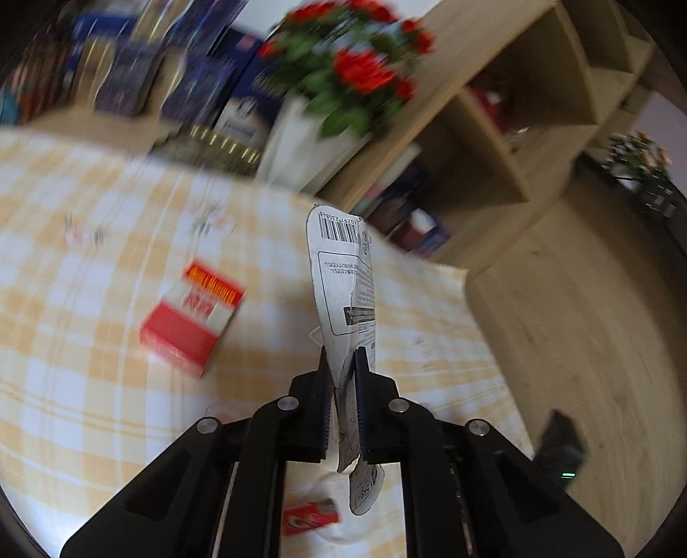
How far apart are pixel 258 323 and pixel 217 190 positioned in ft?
0.708

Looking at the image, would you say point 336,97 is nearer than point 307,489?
No

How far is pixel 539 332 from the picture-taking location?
0.576 metres

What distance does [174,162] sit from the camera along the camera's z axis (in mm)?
342

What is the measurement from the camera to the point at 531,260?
638 millimetres

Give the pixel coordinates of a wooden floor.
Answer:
[580, 322]

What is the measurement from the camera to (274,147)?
407mm

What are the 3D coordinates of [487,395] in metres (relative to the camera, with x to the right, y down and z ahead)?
(0.295, 0.225, 0.445)

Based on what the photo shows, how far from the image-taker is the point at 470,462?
2.04 inches

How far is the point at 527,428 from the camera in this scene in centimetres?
51.2

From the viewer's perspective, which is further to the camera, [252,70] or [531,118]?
[531,118]

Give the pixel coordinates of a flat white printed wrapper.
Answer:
(341, 275)

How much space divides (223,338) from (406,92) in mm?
468

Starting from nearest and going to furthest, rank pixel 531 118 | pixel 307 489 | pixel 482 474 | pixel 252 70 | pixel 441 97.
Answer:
1. pixel 482 474
2. pixel 307 489
3. pixel 441 97
4. pixel 252 70
5. pixel 531 118

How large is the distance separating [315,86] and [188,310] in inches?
12.52

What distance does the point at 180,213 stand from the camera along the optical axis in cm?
25.9

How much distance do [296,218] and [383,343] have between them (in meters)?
0.236

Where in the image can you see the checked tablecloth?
[86,386]

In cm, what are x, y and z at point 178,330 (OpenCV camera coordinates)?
(-11.7, 3.3, 16.2)

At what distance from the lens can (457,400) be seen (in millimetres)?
370
